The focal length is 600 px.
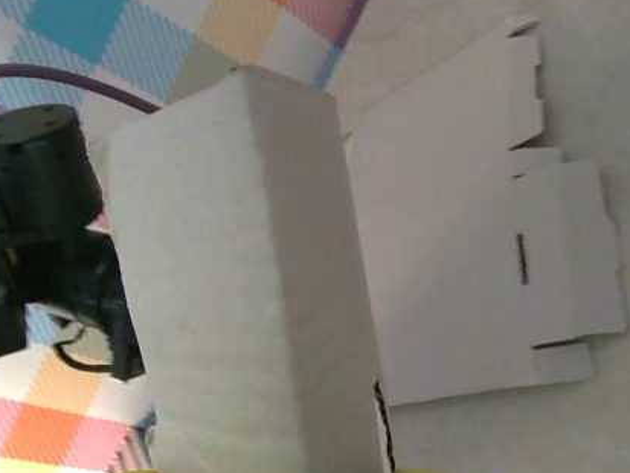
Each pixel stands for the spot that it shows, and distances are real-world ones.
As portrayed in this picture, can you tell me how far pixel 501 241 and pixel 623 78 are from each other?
0.475ft

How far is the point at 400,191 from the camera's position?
57.7 cm

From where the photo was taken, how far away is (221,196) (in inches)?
2.96

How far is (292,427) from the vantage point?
0.242ft

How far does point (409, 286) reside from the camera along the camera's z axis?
20.02 inches

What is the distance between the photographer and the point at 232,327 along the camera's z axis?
77mm

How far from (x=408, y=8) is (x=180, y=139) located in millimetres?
676

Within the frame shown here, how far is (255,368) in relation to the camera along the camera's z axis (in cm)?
7.6

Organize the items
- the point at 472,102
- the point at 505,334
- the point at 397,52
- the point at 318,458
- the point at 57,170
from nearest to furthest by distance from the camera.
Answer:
the point at 318,458, the point at 57,170, the point at 505,334, the point at 472,102, the point at 397,52

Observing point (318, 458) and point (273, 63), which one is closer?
point (318, 458)

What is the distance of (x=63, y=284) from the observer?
330mm

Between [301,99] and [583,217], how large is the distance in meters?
0.388

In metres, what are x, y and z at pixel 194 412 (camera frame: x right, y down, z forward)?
(-0.017, 0.025, 0.082)

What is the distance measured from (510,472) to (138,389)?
581 mm

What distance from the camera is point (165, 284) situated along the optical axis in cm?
8.2

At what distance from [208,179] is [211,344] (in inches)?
0.86

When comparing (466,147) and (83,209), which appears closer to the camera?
(83,209)

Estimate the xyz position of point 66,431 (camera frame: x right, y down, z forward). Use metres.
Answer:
(-0.348, 0.272, 0.797)

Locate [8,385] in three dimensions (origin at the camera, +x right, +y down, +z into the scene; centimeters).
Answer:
(-39.8, 19.3, 73.6)

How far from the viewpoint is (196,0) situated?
2.364 ft

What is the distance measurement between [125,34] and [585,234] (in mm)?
538

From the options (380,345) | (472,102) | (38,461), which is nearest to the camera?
(380,345)
